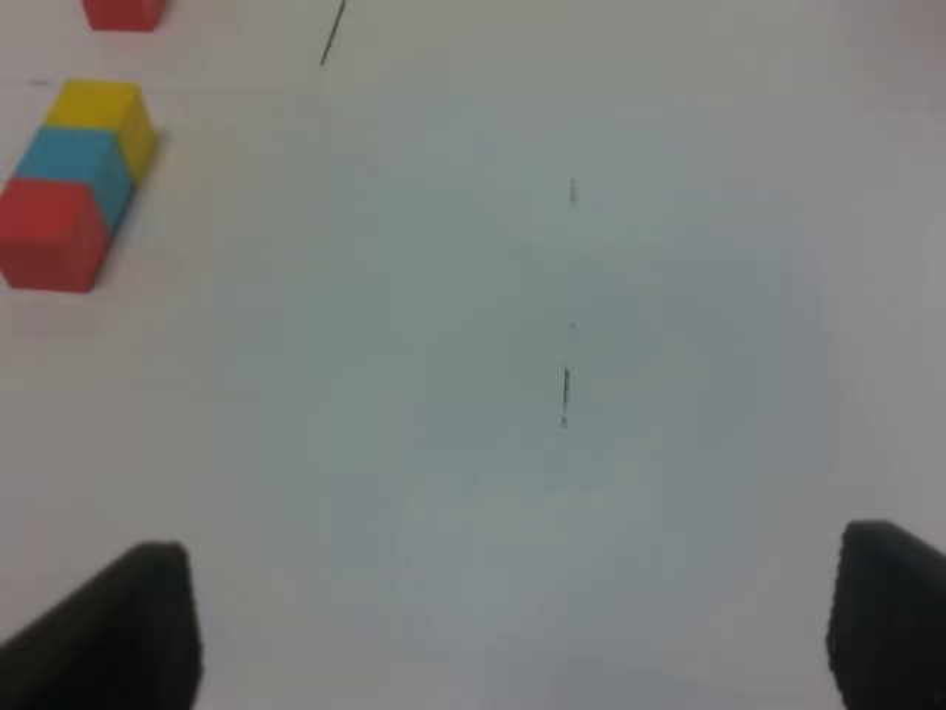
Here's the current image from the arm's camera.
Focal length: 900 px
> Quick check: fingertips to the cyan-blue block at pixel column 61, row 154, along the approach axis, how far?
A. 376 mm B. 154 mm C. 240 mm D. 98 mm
A
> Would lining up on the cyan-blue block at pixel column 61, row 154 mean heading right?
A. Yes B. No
B
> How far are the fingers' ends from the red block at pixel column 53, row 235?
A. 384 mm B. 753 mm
A
